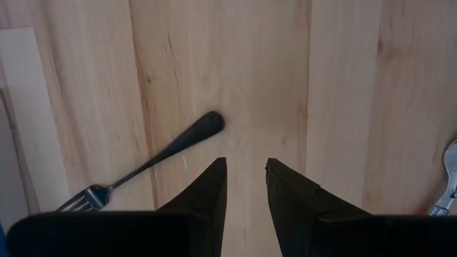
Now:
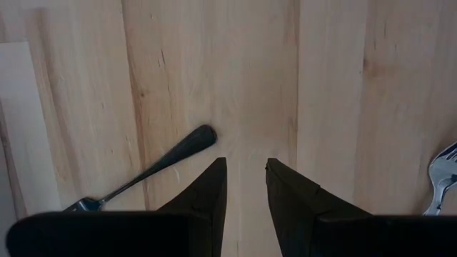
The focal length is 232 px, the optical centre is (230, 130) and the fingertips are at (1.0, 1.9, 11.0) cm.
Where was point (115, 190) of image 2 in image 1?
[122, 178]
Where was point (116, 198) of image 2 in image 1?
[124, 185]
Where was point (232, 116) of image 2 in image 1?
[240, 102]
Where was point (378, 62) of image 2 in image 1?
[393, 44]
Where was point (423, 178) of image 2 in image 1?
[437, 165]
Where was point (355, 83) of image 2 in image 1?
[369, 68]
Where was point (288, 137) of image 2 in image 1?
[297, 124]
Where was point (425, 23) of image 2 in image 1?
out of view
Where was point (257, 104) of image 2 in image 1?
[266, 90]
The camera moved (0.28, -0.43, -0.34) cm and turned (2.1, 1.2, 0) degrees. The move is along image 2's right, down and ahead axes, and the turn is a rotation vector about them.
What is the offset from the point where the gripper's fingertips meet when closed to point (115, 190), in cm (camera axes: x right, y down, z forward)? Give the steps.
Same point in image 1: (122, 178)
Lens distortion: small
Without the rotation = (122, 178) rotated by (-2.1, -1.2, 0) degrees = (115, 187)
Disparity in y = 187 - 190 = -3 px, too small to triangulate
Depth ≈ 22.0 cm
Right of the camera = (x - centre x) · depth / focal length = (115 - 230) · 22.0 / 232 = -10.9 cm
Down from the camera = (y - centre y) · depth / focal length = (190 - 130) · 22.0 / 232 = 5.7 cm
From the fingertips = (right, down, depth) - fingertips = (-10.9, 5.7, 22.0) - (1.0, 1.9, 11.0) = (-11.9, 3.8, 11.0) cm
Between the fingers? no
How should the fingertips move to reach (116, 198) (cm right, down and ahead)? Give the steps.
Same point in image 1: (124, 185)
Lens distortion: small
Without the rotation = (124, 185) rotated by (-2.1, -1.2, 0) degrees = (117, 195)
Disparity in y = 195 - 198 = -3 px, too small to triangulate
Depth ≈ 22.2 cm
Right of the camera = (x - centre x) · depth / focal length = (116 - 230) · 22.2 / 232 = -10.9 cm
Down from the camera = (y - centre y) · depth / focal length = (198 - 130) · 22.2 / 232 = 6.5 cm
From the fingertips = (right, down, depth) - fingertips = (-10.9, 6.5, 22.2) - (1.0, 1.9, 11.0) = (-11.9, 4.6, 11.2) cm
Between the fingers? no
